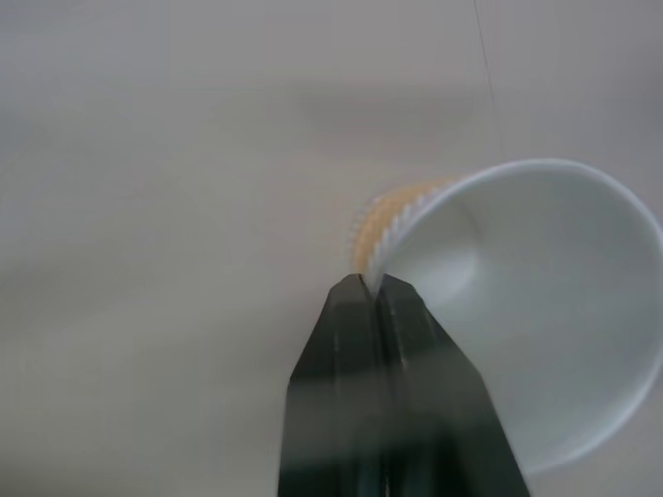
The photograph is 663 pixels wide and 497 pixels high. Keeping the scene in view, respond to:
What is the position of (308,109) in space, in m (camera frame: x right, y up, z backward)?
(-0.008, 0.056, -0.165)

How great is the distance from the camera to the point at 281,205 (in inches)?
6.53

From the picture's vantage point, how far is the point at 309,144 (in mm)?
167

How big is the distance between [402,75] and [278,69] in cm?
5.7

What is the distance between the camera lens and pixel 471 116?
19.6 centimetres

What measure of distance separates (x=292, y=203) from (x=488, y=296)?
0.082 meters

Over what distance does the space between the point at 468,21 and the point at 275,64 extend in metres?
0.098

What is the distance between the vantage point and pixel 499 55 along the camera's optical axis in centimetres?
19.9

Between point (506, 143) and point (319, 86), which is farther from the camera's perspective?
point (506, 143)

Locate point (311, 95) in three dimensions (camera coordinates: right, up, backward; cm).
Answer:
(-0.6, 6.2, -16.5)

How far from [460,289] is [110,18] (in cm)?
15.0

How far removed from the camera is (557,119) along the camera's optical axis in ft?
0.718

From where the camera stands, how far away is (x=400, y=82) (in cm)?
17.9

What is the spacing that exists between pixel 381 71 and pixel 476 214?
7.6 cm

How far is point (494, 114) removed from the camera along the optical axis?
0.202 meters

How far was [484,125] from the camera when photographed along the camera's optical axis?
199 millimetres

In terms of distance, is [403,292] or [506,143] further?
[506,143]

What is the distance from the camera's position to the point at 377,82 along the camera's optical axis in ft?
0.575

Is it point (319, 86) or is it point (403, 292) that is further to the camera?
point (319, 86)

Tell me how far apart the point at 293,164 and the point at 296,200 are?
0.58 inches

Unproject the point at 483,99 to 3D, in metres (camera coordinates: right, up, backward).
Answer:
(0.076, 0.072, -0.198)

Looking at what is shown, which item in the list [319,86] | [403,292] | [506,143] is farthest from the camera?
[506,143]

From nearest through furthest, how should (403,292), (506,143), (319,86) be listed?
(403,292) < (319,86) < (506,143)
